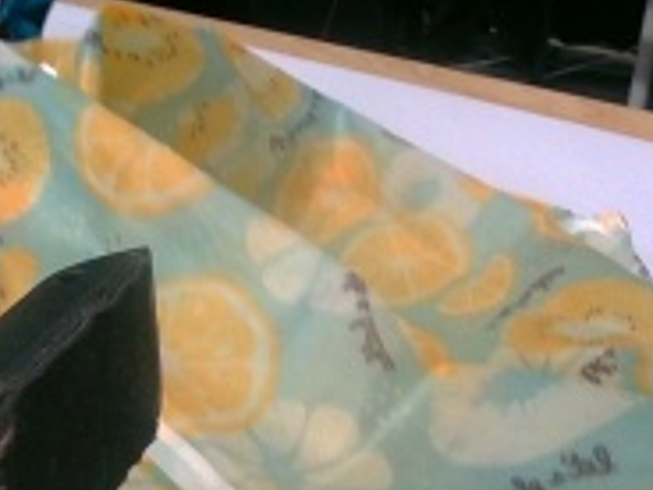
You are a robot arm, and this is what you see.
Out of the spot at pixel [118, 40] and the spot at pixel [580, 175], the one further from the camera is the spot at pixel [580, 175].
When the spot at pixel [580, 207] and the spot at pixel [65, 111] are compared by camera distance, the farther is the spot at pixel [580, 207].
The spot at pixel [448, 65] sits 2130 mm from the camera.
